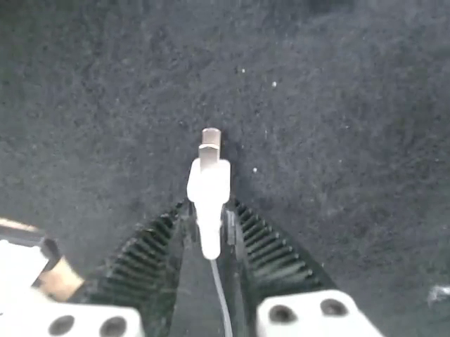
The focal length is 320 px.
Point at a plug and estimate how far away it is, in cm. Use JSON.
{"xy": [209, 184], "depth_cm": 11.6}
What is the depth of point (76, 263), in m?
0.156
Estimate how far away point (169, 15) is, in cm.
10.4
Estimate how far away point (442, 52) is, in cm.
10.5
